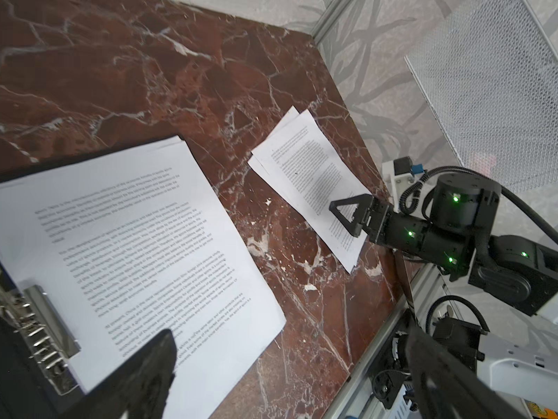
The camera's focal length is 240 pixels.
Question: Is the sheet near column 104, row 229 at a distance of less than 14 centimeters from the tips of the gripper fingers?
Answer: no

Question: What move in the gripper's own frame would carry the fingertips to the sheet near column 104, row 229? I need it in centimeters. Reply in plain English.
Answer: The fingertips will meet the sheet near column 104, row 229 after a gripper-frame move of 20.8 centimeters left, 5.1 centimeters down and 17.0 centimeters forward.

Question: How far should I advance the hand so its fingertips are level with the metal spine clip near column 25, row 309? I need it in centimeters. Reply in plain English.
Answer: Along the tool axis, the metal spine clip near column 25, row 309 sits beyond the tool tip by 9.5 centimeters.

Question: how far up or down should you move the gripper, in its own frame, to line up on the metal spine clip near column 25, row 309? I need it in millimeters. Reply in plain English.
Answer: For the arm to point straight at the metal spine clip near column 25, row 309, its up/down shift in the tool frame is 85 millimeters down.

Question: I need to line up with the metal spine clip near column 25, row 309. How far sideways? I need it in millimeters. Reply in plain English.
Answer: Laterally, the metal spine clip near column 25, row 309 lies away from the gripper tips by 240 millimeters left.

